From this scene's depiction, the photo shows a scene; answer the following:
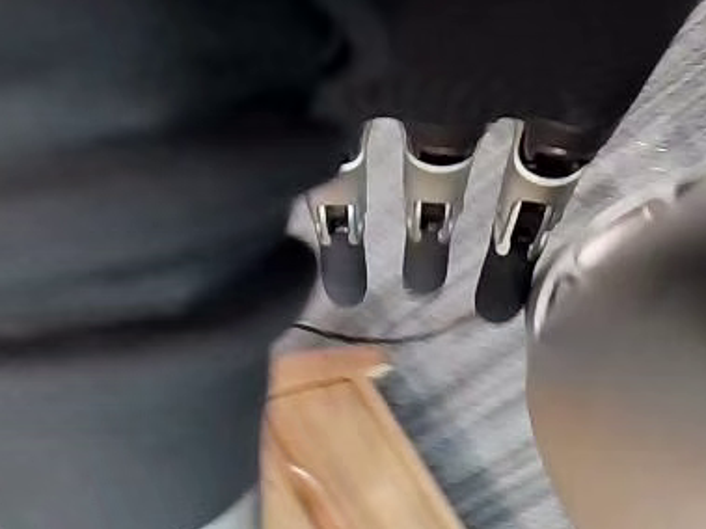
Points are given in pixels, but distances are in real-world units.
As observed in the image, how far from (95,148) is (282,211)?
0.058 feet

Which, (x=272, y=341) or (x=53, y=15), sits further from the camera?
(x=272, y=341)

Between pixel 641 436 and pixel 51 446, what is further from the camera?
pixel 641 436

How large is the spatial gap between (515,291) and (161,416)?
0.107 meters

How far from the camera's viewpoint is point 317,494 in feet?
1.489

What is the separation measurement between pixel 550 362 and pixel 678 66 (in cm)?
49.0

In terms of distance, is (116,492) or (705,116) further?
(705,116)

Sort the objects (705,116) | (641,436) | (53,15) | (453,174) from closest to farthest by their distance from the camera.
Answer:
(53,15) < (641,436) < (453,174) < (705,116)

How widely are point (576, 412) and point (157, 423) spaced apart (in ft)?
0.269

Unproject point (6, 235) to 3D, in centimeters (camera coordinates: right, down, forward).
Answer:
(-2.5, -0.2, 4.5)

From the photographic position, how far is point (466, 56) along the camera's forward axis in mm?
68

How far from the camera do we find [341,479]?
483mm

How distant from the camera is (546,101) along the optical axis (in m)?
0.079

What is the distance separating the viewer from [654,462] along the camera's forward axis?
0.081 m

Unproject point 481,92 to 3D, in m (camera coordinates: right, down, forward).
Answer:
(0.017, -0.022, 0.075)

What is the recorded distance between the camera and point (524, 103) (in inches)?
3.11

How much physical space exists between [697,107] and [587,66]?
51.5cm

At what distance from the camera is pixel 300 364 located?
538 millimetres

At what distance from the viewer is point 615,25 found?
67mm

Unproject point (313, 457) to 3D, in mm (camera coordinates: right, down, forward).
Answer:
(-34, 166, 477)

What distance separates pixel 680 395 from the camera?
0.077 metres

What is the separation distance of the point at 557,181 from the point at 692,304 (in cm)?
4.7

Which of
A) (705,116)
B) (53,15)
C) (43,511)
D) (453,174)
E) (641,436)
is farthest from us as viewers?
(705,116)
